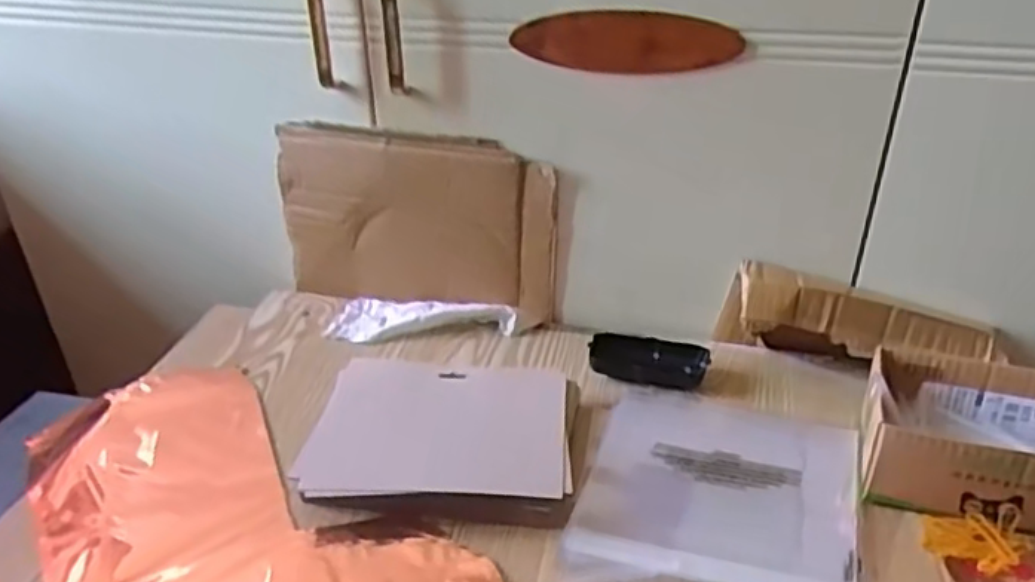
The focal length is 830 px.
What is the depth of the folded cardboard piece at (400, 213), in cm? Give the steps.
Endpoints: (282, 211), (558, 241)
Real span ~ 27.5 cm
Apparent span = sqrt((558 - 282)**2 + (241 - 211)**2) = 278 px
Depth = focal length * real span / apparent span = 830 * 27.5 / 278 = 82.1 cm
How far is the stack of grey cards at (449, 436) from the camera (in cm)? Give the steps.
Endpoints: (288, 474), (572, 474)
Real span ~ 22.8 cm
Apparent span = 572 - 288 = 284 px
Depth = focal length * real span / apparent span = 830 * 22.8 / 284 = 66.6 cm
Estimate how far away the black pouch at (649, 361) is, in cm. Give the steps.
Endpoints: (588, 352), (708, 369)
Real span ~ 11.3 cm
Apparent span = sqrt((708 - 588)**2 + (369 - 352)**2) = 121 px
Depth = focal length * real span / apparent span = 830 * 11.3 / 121 = 77.5 cm
